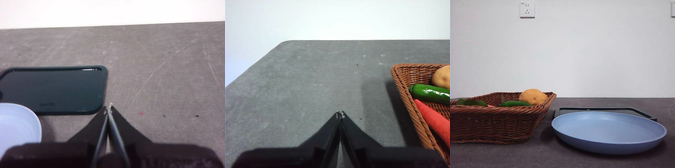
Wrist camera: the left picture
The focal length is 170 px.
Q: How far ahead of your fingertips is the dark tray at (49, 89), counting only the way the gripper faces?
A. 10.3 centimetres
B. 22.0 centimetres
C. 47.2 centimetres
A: B
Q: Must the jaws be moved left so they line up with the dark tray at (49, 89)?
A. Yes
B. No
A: A
